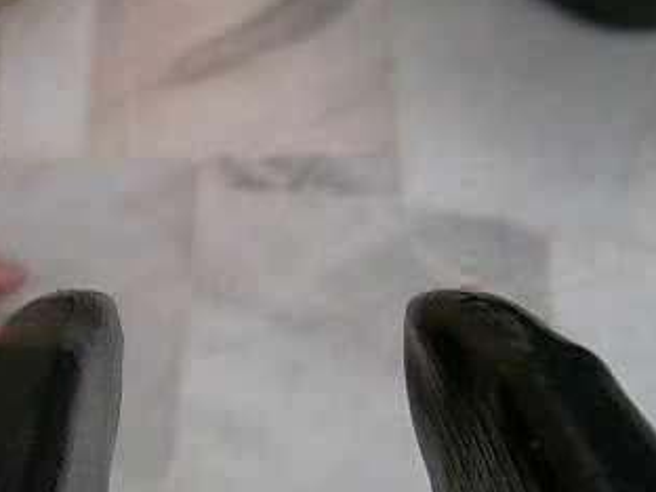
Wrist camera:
Give the depth of the point at (438, 186) relative to the camera. [centimetres]
Answer:
82.3 centimeters
How distant is the point at (558, 87) from the point at (438, 371) in centimetres?
Answer:
80.7 centimeters
Let me check the distance from the point at (282, 478) to the point at (295, 171). [centimetres]
Answer:
29.0 centimeters
Is the point at (295, 171) nearer to the camera than the point at (438, 371), or the other way round?
Answer:
the point at (438, 371)
The point at (558, 87) or the point at (282, 478), farther from camera?
Answer:
the point at (558, 87)
distance camera the point at (444, 194)
[centimetres]
Answer:
81.9 centimeters
How far is the point at (444, 194) from the point at (438, 186) in centimetres?
Answer:
1.1 centimeters
What is the distance between the camera and the point at (150, 78) in centimetres?
Answer:
88.8 centimeters
